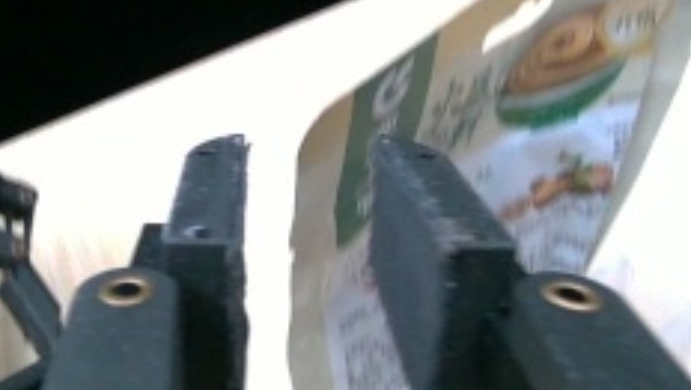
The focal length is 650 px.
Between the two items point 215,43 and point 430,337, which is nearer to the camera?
point 430,337

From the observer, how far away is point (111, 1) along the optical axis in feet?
3.069

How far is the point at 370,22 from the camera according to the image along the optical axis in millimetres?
497

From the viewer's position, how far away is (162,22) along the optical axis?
997 millimetres

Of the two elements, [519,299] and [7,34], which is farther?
[7,34]

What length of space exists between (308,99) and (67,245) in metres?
0.179

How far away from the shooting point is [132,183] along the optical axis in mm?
386

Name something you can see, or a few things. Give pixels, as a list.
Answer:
- printed snack pouch [495, 141]

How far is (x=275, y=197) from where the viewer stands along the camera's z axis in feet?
1.187

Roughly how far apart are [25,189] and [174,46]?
834 millimetres

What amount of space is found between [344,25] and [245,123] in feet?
0.439

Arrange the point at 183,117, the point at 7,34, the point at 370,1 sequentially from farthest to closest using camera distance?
the point at 7,34, the point at 370,1, the point at 183,117

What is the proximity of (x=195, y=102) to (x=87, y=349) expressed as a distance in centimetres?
40.2

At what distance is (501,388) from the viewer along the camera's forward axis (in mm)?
75

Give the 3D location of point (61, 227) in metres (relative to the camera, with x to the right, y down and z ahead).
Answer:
(-0.168, 0.020, 0.365)

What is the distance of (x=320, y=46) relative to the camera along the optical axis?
48.1 cm

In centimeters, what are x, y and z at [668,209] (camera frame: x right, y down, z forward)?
(14.7, 0.6, 32.5)

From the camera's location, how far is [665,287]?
29.4 centimetres
